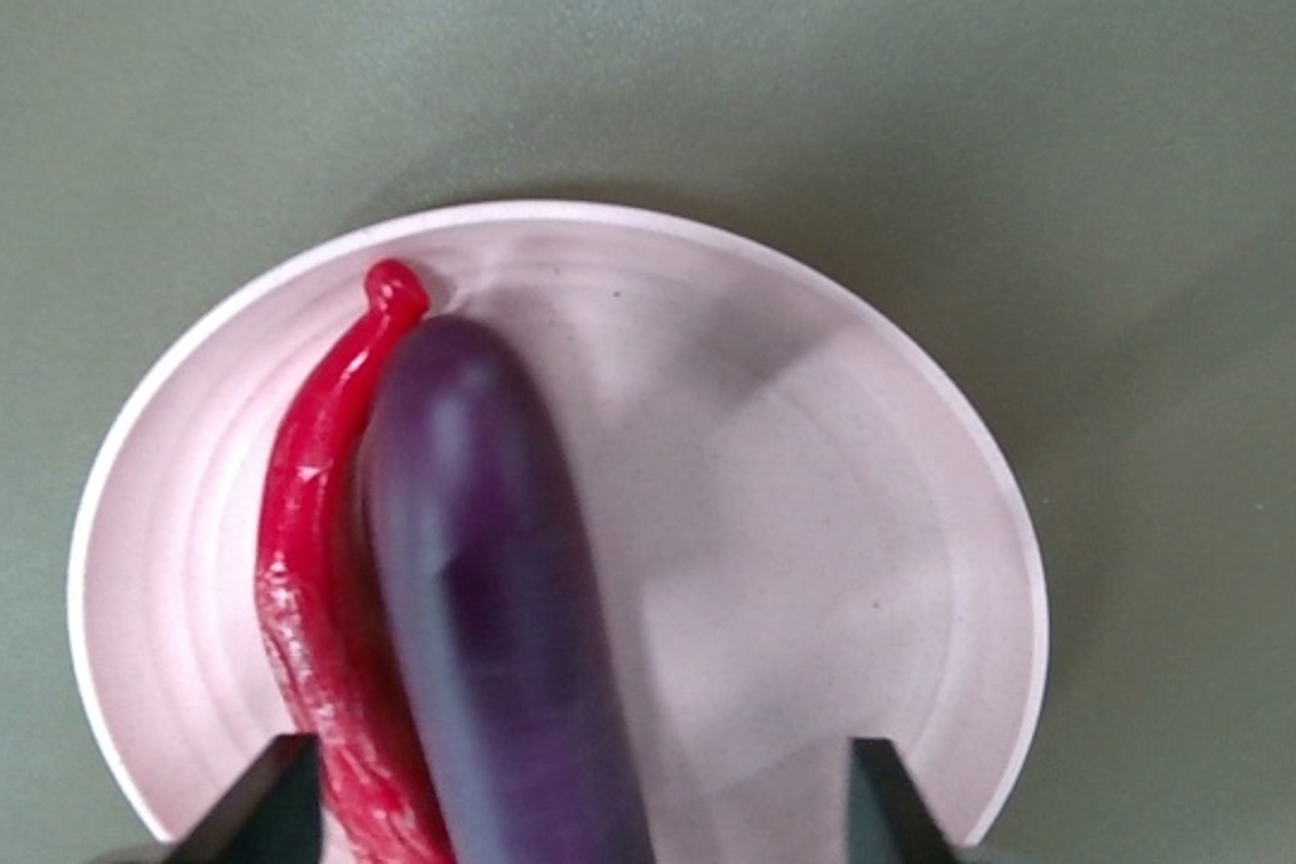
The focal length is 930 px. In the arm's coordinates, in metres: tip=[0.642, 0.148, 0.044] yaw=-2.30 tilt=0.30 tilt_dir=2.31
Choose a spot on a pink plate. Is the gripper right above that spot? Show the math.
Pink plate: pixel (832, 518)
Where the gripper would land: (591, 734)
Error right in the image: about 0.049 m
Error up in the image: about 0.025 m
Image right, in the arm's axes = (cos(yaw), sin(yaw)) = (cos(-2.30), sin(-2.30)) = (-0.666, -0.746)
Image up, in the arm's axes = (-sin(yaw), cos(yaw)) = (0.746, -0.666)
Move = error right * image right + error up * image up = 0.049 * (-0.666, -0.746) + 0.025 * (0.746, -0.666) = (-0.014, -0.053) m
New position = tip + move = (0.642, 0.148) + (-0.014, -0.053) = (0.628, 0.095) m
Length of the move = sqrt((-0.014)^2 + (-0.053)^2) = 0.055 m
Lined up (within 0.02 m)? 0.055 >= 0.02, so no
